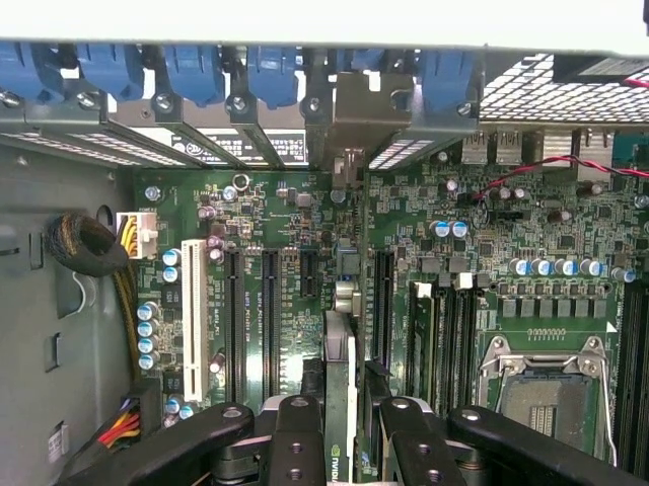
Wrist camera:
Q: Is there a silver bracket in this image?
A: Yes
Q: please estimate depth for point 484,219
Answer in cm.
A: 22.0 centimeters
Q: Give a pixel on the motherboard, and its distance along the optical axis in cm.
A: 487,233, 22.1 centimeters
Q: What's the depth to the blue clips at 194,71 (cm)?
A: 9.3 centimeters
